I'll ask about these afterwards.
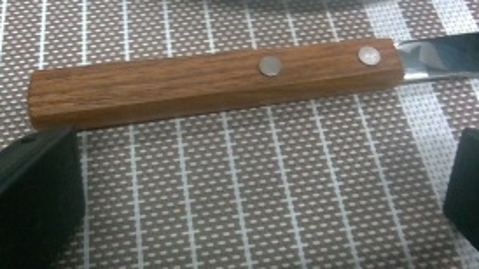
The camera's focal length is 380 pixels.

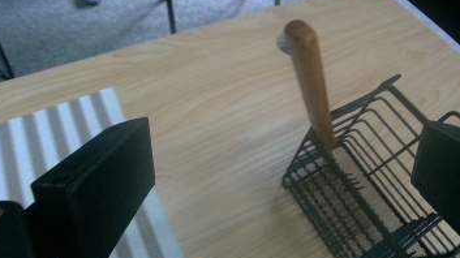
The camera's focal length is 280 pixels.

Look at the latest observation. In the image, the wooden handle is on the right.
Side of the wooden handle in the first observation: left.
